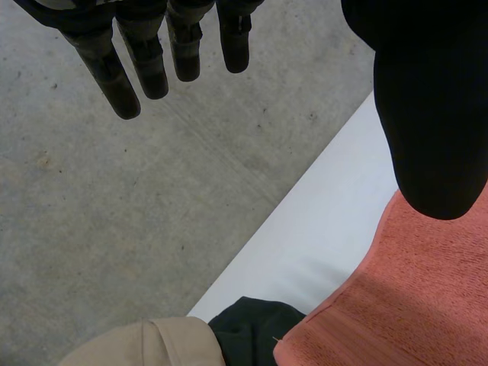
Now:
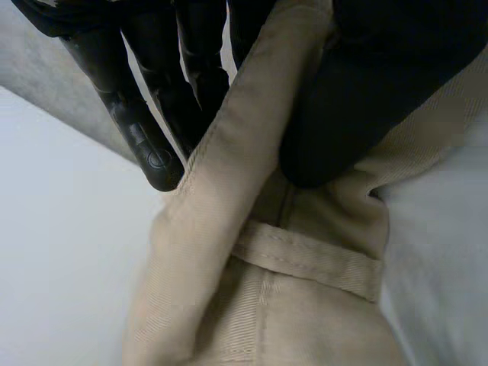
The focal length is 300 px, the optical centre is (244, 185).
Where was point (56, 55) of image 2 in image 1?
out of view
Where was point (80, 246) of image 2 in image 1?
out of view
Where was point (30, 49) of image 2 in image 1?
out of view
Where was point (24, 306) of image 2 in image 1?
out of view
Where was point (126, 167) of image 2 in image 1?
out of view
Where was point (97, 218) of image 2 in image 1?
out of view
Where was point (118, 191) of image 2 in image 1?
out of view
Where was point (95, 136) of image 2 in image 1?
out of view
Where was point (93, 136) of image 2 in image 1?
out of view
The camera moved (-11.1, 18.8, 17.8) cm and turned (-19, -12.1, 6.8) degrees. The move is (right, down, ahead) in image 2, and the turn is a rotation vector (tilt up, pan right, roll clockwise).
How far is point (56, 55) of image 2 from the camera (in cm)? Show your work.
Match in image 1: out of view, so can't triangulate
Estimated depth ≈ 44.9 cm
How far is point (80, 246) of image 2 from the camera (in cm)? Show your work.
Match in image 1: out of view, so can't triangulate
Estimated depth ≈ 39.9 cm
